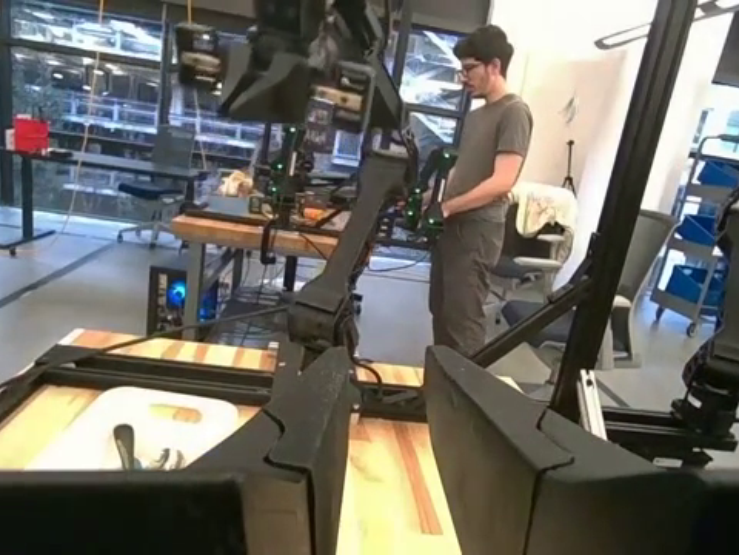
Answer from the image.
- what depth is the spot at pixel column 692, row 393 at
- About 777 millimeters.
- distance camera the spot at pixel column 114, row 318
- About 2870 millimeters.
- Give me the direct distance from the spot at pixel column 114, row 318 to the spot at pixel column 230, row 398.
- About 2563 millimeters.
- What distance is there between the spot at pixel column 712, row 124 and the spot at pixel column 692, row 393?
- About 4534 millimeters.
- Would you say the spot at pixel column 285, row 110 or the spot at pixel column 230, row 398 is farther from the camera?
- The spot at pixel column 230, row 398.
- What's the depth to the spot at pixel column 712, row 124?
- About 4327 millimeters.
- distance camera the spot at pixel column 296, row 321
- About 662 millimeters.
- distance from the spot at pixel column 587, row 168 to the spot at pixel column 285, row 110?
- About 4707 millimeters.
